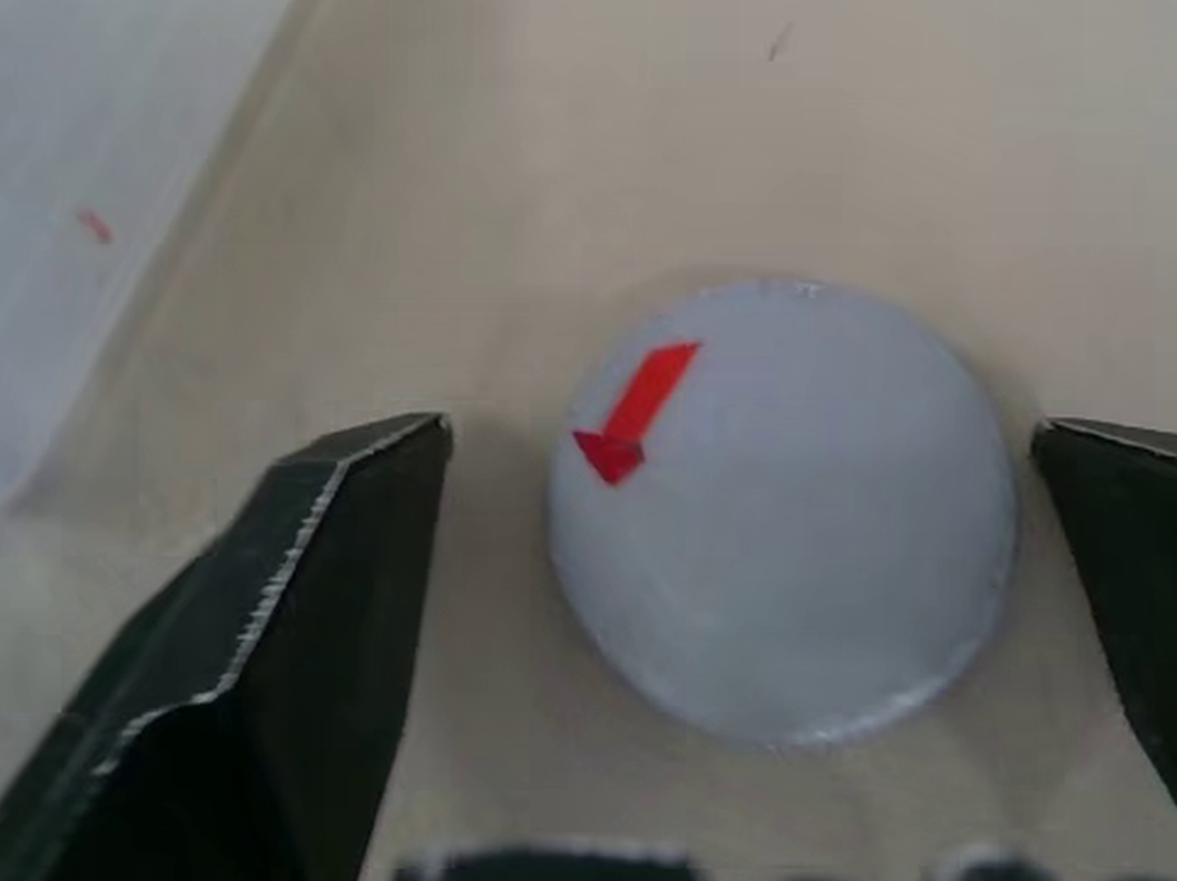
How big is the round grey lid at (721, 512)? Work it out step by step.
True size ≈ 4.5 cm
Edge pixels: (550, 512), (1014, 512)
Apparent size = 1014 − 550 = 464 px
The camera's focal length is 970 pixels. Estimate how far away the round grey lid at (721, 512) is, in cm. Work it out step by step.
Depth = focal length × true size ÷ apparent size = 970 × 4.5 ÷ 464 = 9.4 cm
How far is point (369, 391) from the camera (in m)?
0.116
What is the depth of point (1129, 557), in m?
0.084
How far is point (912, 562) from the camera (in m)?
0.089
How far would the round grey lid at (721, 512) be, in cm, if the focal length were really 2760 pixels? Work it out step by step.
Depth = focal length × true size ÷ apparent size = 2760 × 4.5 ÷ 464 = 26.8 cm
